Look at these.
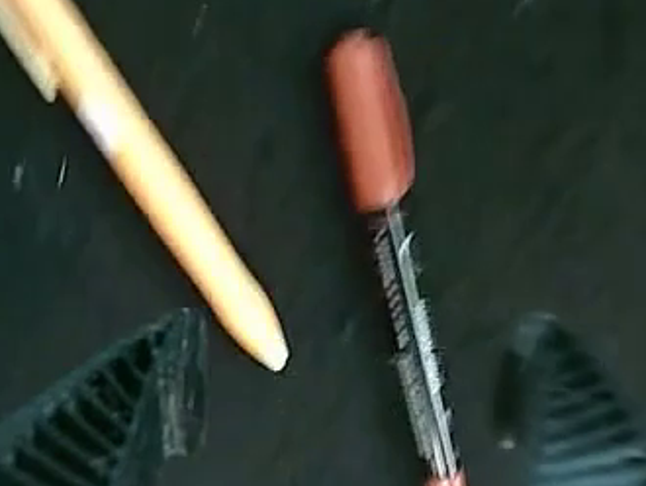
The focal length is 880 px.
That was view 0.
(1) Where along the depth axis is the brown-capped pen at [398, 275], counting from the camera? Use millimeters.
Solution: Around 239mm.
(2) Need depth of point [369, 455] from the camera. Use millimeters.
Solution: Around 249mm.
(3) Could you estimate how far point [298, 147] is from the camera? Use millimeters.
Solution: Around 234mm.
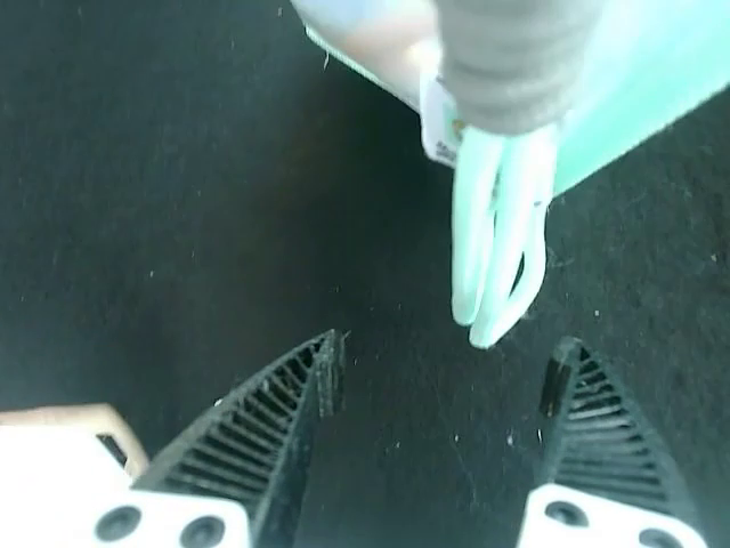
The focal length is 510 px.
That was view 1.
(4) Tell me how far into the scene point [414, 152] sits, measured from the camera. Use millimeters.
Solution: Around 233mm.
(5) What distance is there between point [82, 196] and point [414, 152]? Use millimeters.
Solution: Around 170mm.
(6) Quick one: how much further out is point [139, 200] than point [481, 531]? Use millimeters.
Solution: Around 75mm.
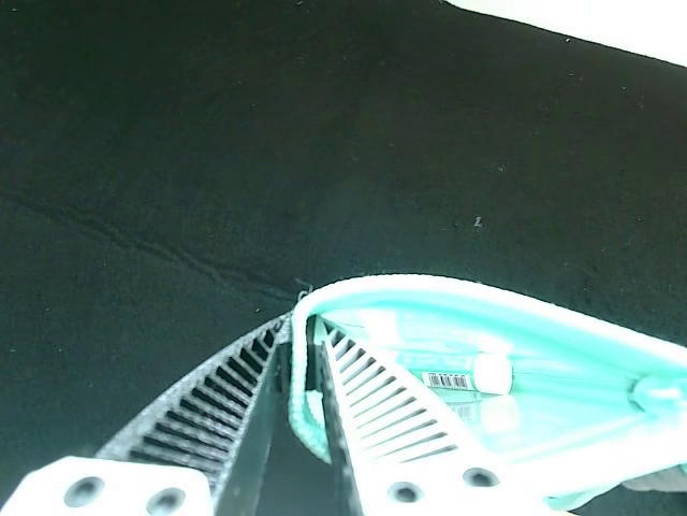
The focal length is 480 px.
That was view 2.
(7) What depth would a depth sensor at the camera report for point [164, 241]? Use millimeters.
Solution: Around 315mm.
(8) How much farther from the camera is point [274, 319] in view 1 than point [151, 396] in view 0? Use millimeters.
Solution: 101mm.
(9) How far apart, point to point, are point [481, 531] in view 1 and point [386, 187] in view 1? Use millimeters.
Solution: Around 142mm.
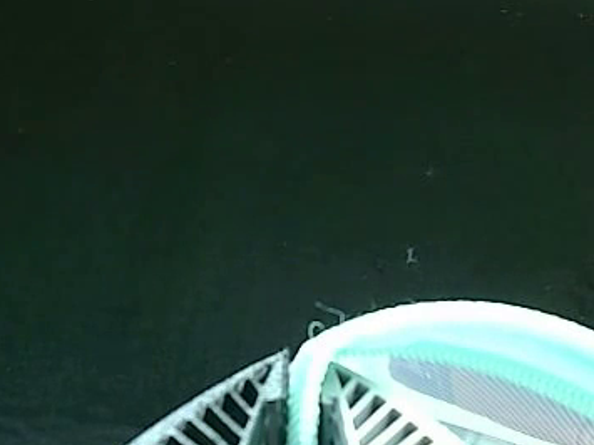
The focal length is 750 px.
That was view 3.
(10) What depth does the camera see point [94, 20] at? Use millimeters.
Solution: Around 392mm.
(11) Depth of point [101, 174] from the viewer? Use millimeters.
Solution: Around 352mm.
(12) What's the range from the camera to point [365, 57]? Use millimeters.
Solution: Around 366mm.
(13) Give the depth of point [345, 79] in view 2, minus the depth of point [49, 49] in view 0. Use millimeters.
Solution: 142mm.
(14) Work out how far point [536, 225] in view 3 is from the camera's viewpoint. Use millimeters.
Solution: Around 320mm.
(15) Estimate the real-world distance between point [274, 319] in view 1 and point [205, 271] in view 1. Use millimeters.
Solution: Around 42mm.
